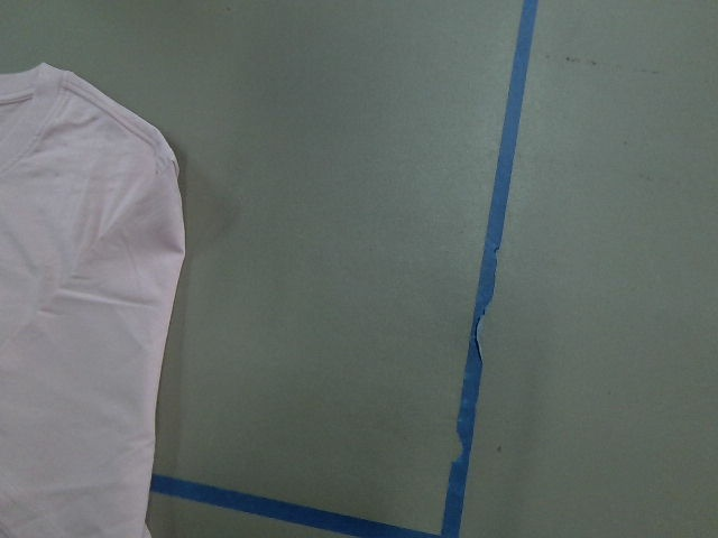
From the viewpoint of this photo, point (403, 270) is 33.0 centimeters away.
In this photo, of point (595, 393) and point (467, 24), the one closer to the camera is point (595, 393).
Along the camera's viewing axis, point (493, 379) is 31.1 centimeters out.
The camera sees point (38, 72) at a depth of 37.2 centimeters.
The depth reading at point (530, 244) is 33.1 centimeters.
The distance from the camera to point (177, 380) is 31.7 centimeters.
